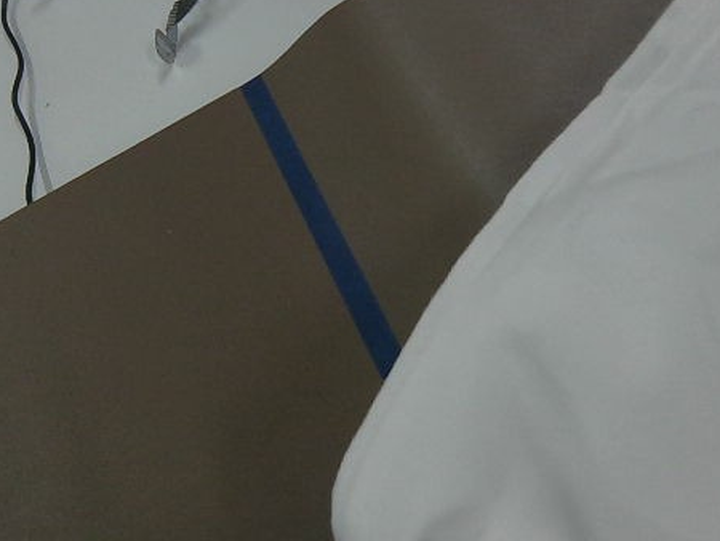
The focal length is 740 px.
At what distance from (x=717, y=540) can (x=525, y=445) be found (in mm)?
52

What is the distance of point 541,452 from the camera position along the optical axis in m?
0.198

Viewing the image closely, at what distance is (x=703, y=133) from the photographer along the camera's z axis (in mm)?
242

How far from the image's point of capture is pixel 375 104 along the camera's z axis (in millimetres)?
288

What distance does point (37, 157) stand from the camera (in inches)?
18.43

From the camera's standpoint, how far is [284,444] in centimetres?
24.3

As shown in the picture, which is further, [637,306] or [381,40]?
[381,40]

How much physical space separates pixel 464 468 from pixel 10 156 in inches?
15.78

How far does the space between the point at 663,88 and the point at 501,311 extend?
10.2 cm

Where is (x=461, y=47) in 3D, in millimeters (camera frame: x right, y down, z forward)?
(39, -86, 288)

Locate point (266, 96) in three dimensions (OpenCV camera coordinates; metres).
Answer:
(-0.038, -0.071, 0.302)

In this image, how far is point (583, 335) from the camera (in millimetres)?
212

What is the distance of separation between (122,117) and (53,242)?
184 millimetres

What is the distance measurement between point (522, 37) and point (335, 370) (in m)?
0.144

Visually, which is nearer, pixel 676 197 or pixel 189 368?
pixel 676 197

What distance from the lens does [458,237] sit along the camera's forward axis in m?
0.257

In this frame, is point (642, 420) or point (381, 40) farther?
point (381, 40)

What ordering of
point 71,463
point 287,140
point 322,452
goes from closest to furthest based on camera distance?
1. point 322,452
2. point 71,463
3. point 287,140

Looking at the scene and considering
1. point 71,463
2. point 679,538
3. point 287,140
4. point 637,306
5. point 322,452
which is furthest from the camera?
point 287,140

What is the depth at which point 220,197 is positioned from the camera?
0.289 m

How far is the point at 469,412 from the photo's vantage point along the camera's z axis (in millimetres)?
199

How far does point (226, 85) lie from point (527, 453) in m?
0.327

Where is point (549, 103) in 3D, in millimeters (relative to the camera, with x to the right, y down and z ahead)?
(68, -60, 268)
